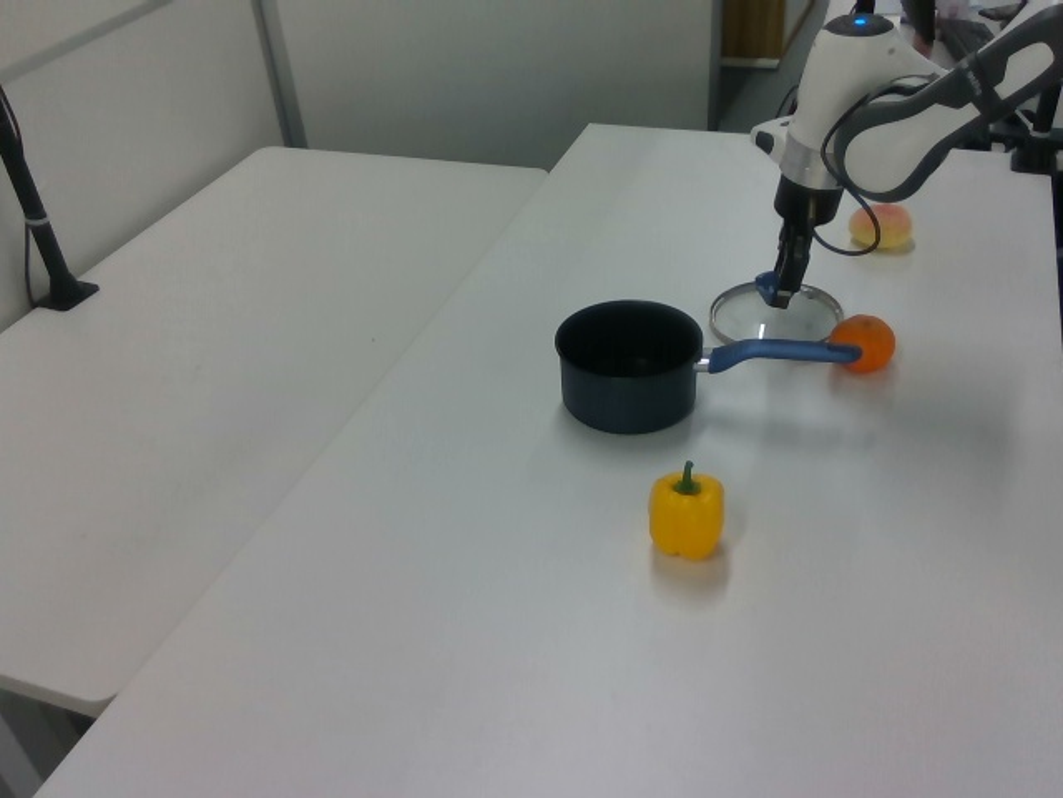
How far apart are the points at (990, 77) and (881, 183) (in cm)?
13.7
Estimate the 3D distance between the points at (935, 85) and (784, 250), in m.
0.31
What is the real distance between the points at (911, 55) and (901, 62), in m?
0.01
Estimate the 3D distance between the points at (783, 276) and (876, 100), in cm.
25.3
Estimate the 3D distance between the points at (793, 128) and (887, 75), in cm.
11.7
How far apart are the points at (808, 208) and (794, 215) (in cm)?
1.8
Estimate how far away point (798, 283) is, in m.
1.22
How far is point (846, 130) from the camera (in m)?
1.02
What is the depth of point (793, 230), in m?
1.21
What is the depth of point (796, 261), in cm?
119.5
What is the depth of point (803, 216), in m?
1.19
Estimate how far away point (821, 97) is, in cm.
108.2
